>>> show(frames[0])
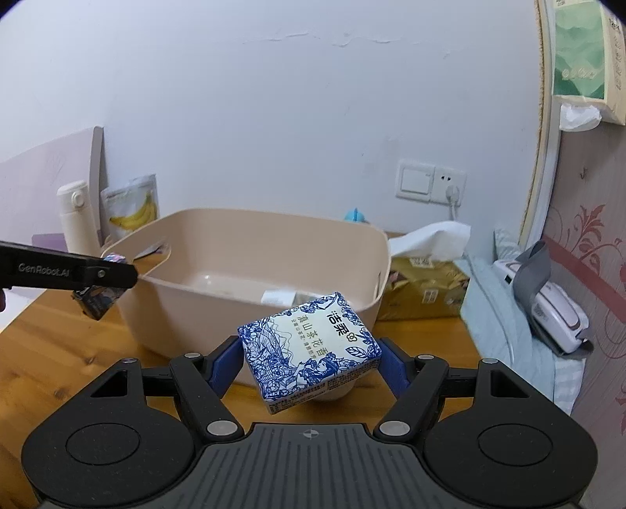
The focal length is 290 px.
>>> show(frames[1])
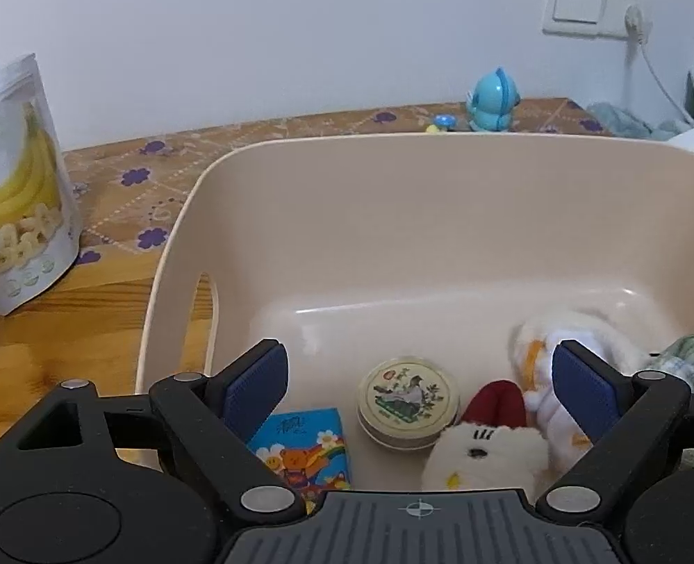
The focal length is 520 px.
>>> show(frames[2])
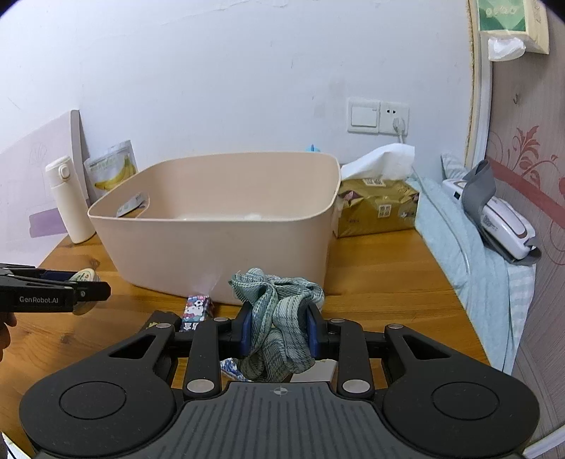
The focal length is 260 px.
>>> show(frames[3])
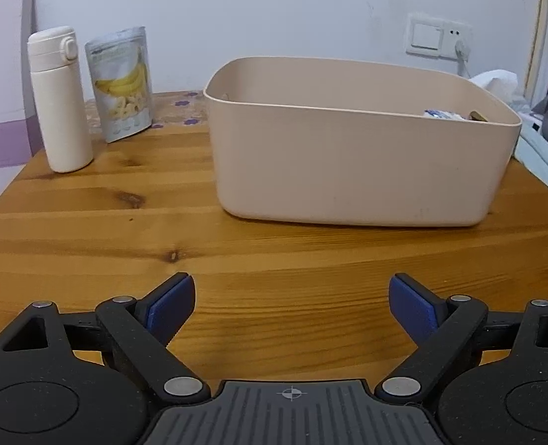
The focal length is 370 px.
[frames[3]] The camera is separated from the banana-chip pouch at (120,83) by 473 millimeters.
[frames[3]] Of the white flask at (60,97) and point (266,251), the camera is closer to point (266,251).
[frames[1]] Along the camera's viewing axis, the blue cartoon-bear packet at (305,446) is 242 millimeters out.
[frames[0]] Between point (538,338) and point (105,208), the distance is 839 millimeters.
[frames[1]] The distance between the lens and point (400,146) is 268 millimeters.
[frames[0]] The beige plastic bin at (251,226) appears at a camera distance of 403 millimeters.
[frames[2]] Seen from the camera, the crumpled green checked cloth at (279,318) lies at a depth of 117 millimeters.
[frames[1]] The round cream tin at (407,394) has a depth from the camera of 263 millimeters.
